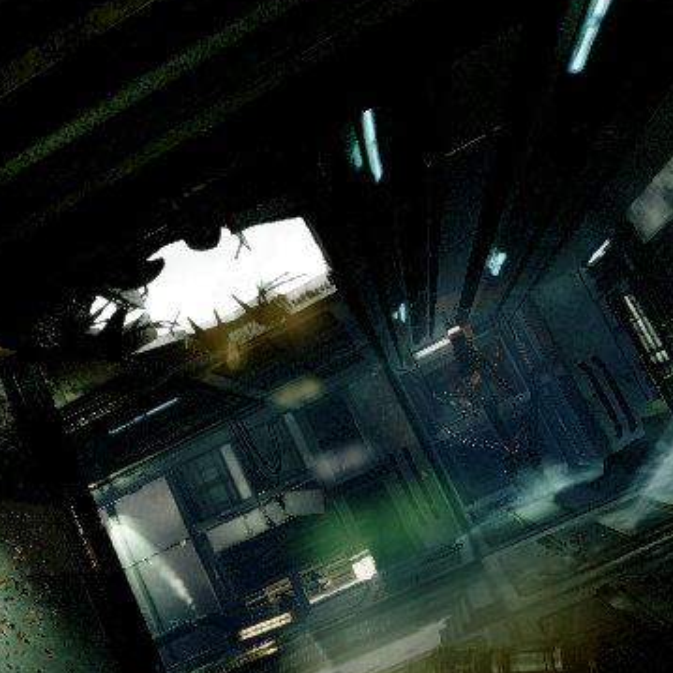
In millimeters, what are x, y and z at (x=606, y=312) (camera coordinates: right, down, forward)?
(5949, -472, 13665)

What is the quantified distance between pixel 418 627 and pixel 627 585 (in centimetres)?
462

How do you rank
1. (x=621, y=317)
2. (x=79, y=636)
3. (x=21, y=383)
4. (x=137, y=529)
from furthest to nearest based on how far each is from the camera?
(x=137, y=529), (x=621, y=317), (x=21, y=383), (x=79, y=636)

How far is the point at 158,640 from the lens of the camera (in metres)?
13.4

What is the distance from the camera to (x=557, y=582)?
699cm

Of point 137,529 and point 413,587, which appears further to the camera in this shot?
point 137,529

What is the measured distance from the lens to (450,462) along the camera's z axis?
17.2 metres

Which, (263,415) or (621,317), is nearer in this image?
(621,317)

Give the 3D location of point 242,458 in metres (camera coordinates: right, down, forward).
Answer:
(-2.33, 3.04, 14.52)

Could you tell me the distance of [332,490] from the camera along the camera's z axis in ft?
45.2

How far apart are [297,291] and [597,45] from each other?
3.80m

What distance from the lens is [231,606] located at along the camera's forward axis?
1384cm

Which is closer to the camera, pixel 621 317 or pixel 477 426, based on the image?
pixel 621 317

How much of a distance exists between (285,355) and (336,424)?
218 inches

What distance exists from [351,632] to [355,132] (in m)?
8.23

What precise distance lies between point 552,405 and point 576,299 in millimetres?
4367

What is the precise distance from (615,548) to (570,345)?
726cm

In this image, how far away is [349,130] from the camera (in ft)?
17.7

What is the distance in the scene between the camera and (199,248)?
4757 millimetres

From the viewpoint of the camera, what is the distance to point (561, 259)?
12.2 metres

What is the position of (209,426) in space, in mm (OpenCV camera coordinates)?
(-2486, 1770, 11476)

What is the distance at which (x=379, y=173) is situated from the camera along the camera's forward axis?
6.52 m

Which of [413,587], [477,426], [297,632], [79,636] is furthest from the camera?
[477,426]
